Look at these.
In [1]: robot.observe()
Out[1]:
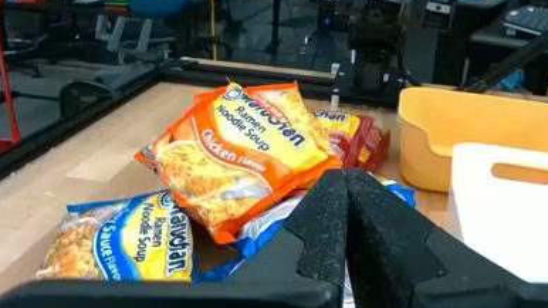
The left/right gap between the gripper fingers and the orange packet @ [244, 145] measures 5.3 cm to the left.
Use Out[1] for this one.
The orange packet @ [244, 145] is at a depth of 36.8 cm.
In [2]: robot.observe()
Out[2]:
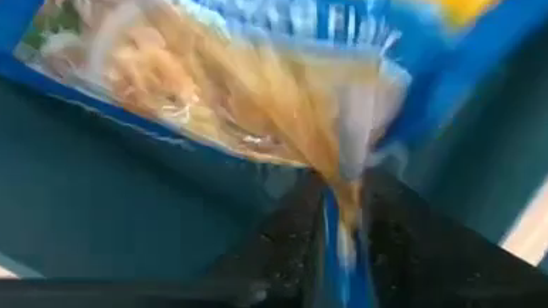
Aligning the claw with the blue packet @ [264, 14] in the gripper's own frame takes 1.9 cm to the left and 3.5 cm up.
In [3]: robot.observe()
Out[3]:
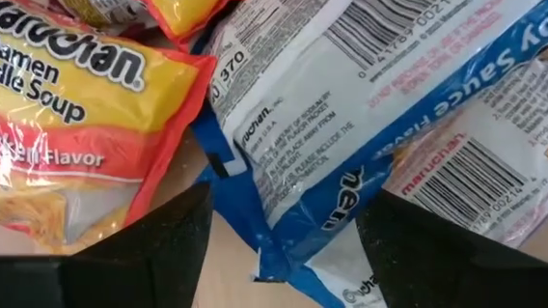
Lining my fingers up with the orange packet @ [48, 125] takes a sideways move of 9.4 cm to the left.
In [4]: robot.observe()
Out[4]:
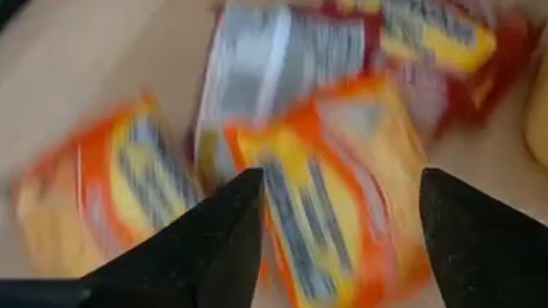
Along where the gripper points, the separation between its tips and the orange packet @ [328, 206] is 13.8 cm.
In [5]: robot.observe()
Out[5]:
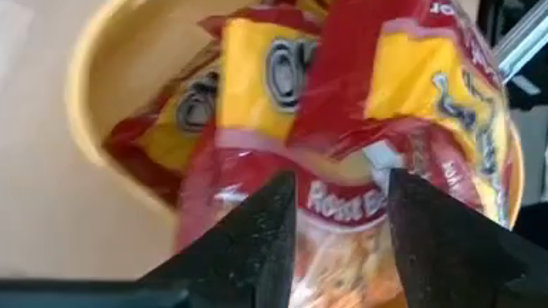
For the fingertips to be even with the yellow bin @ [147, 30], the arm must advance 11.5 cm.
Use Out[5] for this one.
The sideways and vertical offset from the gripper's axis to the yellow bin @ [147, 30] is 8.1 cm to the left and 1.5 cm up.
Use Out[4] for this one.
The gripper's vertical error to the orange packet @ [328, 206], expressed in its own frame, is 9.3 cm down.
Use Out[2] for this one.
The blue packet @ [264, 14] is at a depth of 12.8 cm.
